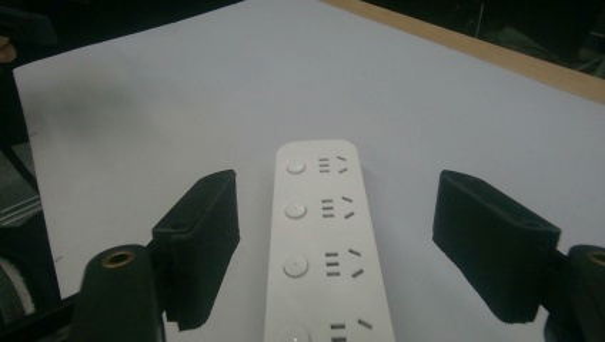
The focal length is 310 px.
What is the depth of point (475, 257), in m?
0.081
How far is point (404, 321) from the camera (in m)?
0.190
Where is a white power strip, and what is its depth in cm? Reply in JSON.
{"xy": [326, 295], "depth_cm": 17.2}
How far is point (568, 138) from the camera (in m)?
0.300
